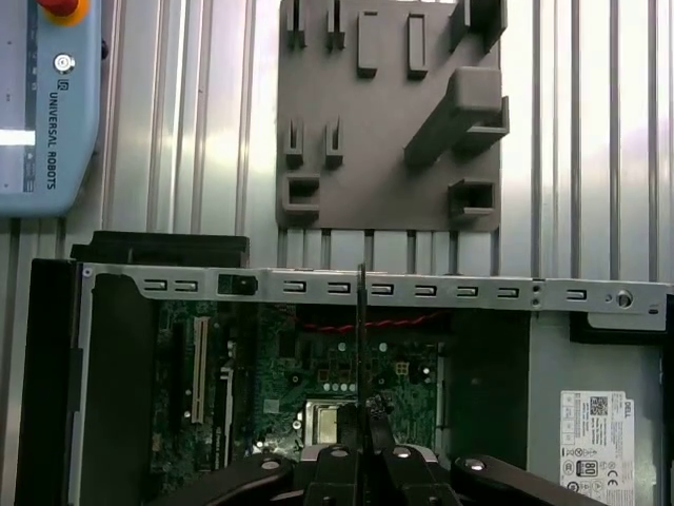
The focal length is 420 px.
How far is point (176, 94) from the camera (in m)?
0.38
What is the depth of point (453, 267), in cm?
39.0
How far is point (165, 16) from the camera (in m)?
0.38
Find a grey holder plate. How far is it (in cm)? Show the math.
Location: (369, 65)
Edges: (278, 115), (507, 115)
Size in the image = 507 - 278 = 229 px
Physical size: about 20.1 cm
Depth = focal length * physical size / size in the image = 420 * 20.1 / 229 = 36.9 cm
